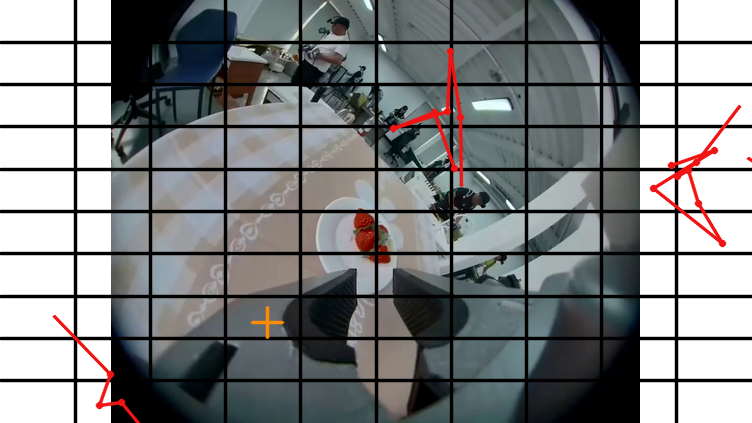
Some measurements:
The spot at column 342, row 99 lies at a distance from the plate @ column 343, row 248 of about 471.9 cm.
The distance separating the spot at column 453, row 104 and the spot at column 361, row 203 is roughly 512.6 cm.
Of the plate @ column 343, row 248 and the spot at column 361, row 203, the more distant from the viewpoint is the spot at column 361, row 203.
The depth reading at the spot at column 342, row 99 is 312.4 cm.
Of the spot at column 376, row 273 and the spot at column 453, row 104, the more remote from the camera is the spot at column 453, row 104.
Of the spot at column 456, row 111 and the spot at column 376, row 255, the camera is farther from the spot at column 456, row 111.
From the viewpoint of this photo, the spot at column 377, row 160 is 40.4 cm away.
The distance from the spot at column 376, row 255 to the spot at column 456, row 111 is 530.3 cm.
